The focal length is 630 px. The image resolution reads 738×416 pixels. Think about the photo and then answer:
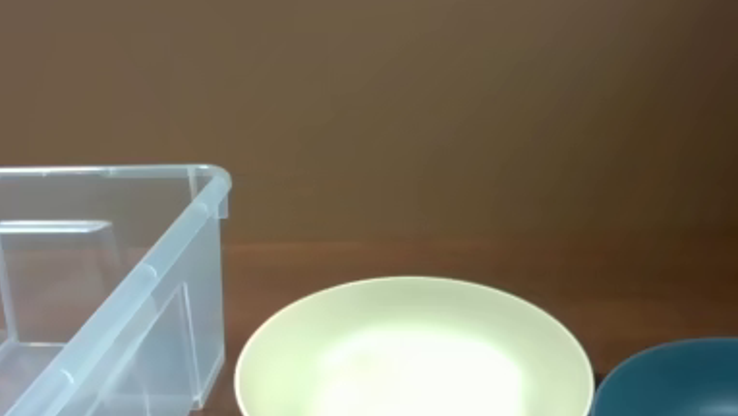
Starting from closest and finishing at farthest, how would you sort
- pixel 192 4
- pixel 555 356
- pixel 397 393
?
pixel 555 356, pixel 397 393, pixel 192 4

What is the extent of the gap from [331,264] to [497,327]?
0.673 feet

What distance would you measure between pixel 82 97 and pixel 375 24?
0.28 meters

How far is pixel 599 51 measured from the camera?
57.0 cm

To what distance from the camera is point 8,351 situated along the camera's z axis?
458 mm

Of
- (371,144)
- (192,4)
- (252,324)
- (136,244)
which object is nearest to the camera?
(136,244)

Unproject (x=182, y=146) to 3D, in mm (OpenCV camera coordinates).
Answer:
(-178, -58, 598)

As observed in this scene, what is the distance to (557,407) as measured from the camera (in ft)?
1.14

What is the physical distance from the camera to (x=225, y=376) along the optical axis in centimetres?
42.7

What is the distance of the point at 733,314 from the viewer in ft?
1.59

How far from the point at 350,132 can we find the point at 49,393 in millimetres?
417

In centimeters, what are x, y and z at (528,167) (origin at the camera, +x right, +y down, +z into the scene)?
(15.3, -3.8, 61.0)

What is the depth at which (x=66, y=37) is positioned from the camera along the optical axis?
1.842ft

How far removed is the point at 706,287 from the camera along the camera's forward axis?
0.53 meters

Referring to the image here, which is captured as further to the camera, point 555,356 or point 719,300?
point 719,300

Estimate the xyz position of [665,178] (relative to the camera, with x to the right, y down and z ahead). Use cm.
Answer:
(28.8, -2.7, 61.7)

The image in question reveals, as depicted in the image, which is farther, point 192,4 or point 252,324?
point 192,4

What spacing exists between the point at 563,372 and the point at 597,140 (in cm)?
30.4

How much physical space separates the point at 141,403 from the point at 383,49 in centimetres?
37.9

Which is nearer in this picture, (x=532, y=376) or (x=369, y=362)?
(x=532, y=376)

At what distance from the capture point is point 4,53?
0.57 m

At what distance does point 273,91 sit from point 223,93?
46mm

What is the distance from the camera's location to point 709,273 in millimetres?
549
